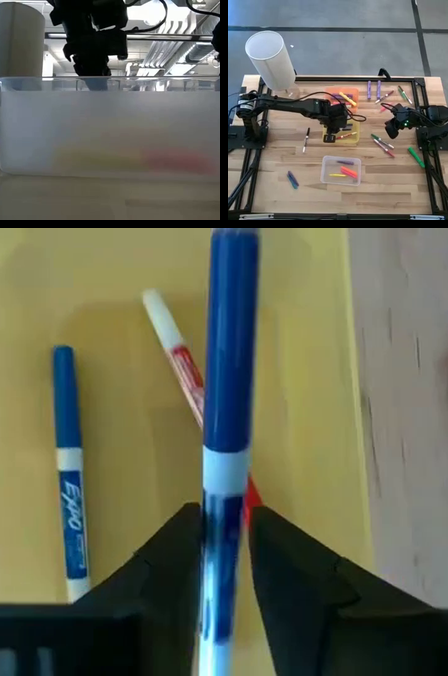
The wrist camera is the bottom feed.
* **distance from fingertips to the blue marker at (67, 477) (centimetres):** 9.6
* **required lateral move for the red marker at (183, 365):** left
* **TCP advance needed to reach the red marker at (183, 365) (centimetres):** 8.7
